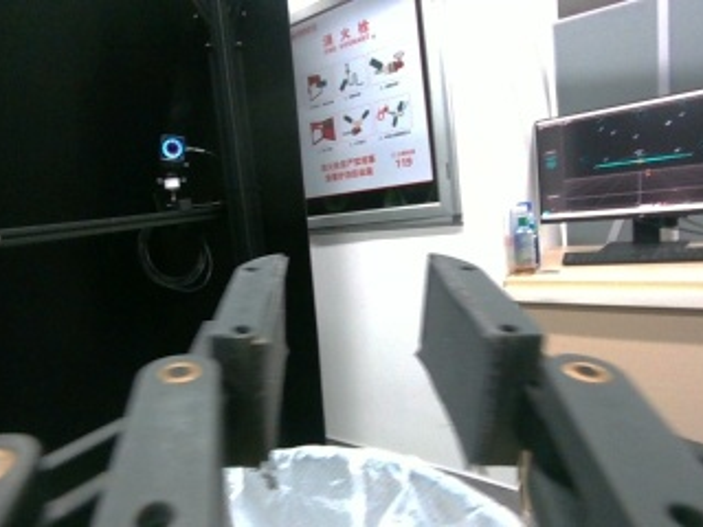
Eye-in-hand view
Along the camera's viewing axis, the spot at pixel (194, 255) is 1506mm out.
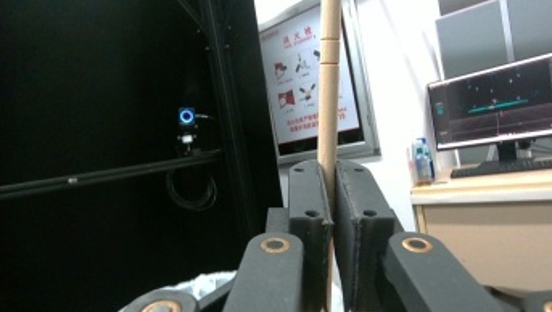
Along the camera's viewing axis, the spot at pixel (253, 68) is 1638mm out.
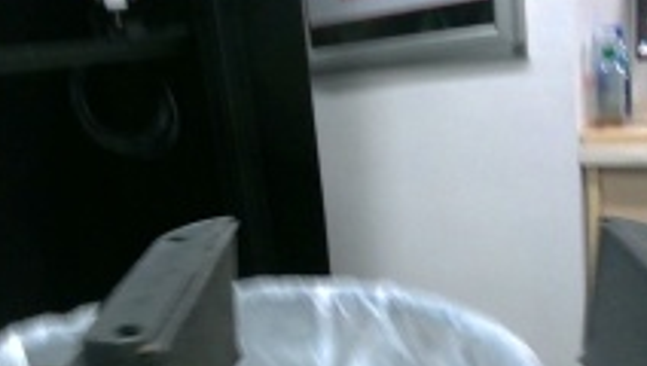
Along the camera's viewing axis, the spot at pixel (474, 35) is 1451mm out.
